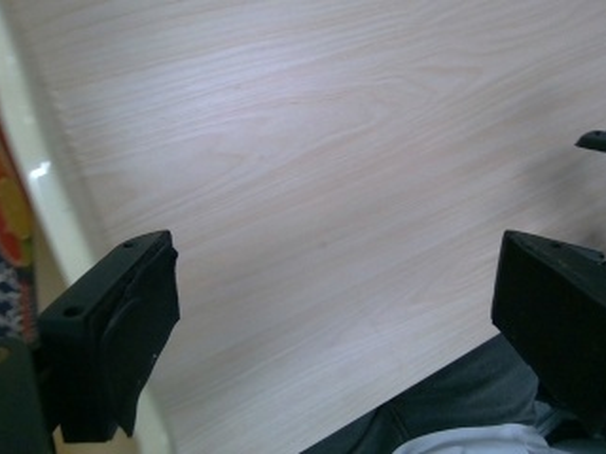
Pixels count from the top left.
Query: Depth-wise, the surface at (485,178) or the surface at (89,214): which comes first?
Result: The surface at (89,214).
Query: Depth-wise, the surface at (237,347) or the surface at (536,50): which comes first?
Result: The surface at (237,347).
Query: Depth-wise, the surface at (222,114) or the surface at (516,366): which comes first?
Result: The surface at (222,114).
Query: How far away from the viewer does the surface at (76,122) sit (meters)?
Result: 0.270 meters.
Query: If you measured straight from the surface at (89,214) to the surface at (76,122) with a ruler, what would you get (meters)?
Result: 0.063 meters.
